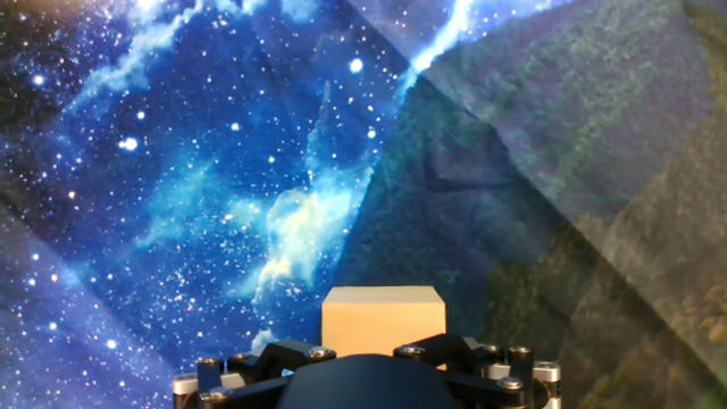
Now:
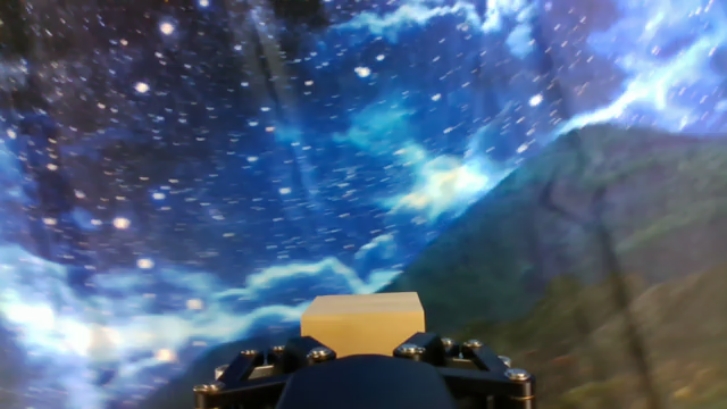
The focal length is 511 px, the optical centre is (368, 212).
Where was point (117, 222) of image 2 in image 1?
out of view
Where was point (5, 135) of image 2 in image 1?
out of view
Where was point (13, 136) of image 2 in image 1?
out of view
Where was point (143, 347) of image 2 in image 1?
out of view
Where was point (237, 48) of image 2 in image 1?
out of view
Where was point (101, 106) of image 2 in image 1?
out of view
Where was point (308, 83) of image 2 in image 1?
out of view
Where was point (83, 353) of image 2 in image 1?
out of view
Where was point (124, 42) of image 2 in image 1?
out of view
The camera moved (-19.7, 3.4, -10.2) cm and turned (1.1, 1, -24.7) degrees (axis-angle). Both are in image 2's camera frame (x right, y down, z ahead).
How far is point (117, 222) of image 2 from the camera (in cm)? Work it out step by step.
In image 1: out of view, so can't triangulate
Estimated depth: about 40.5 cm
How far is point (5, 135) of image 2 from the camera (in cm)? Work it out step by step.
In image 1: out of view, so can't triangulate
Estimated depth: about 40.6 cm
